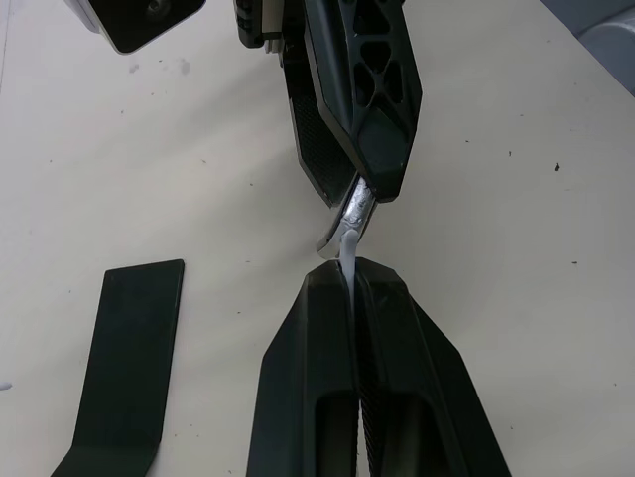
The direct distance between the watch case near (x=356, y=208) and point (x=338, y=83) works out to 0.033 m.
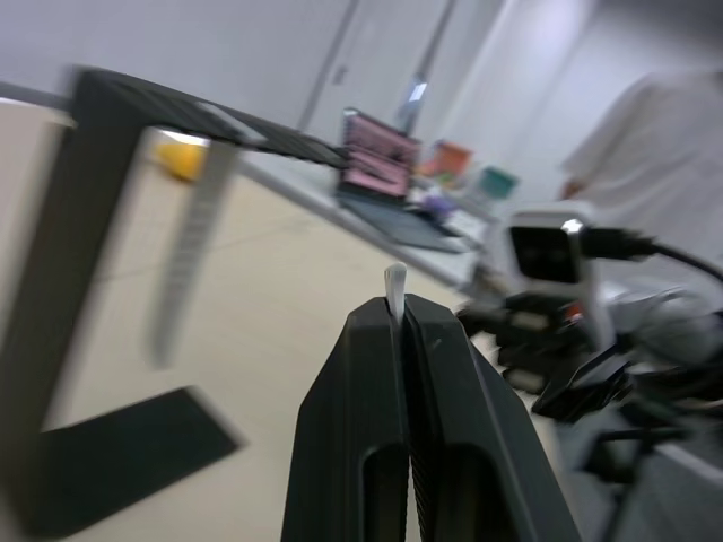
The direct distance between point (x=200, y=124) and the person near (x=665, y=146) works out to 1.104 m.
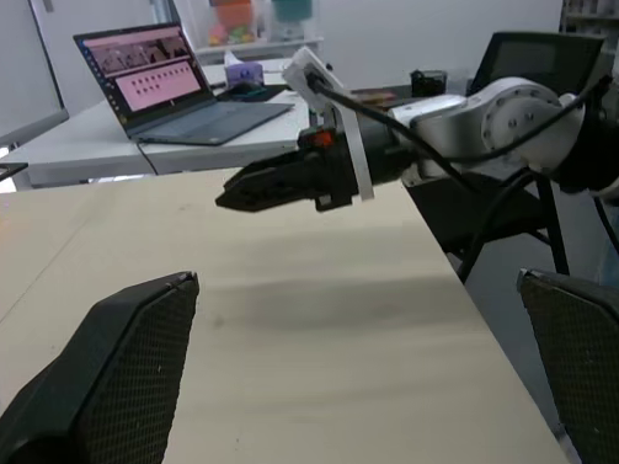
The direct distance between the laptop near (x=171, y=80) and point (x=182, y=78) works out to 0.033 m.
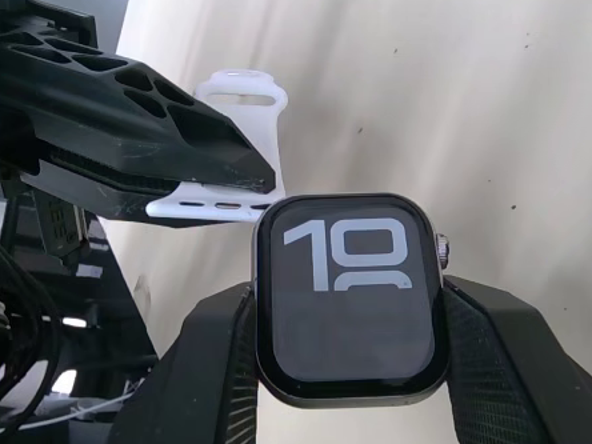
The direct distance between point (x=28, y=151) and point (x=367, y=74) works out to 0.118 m.
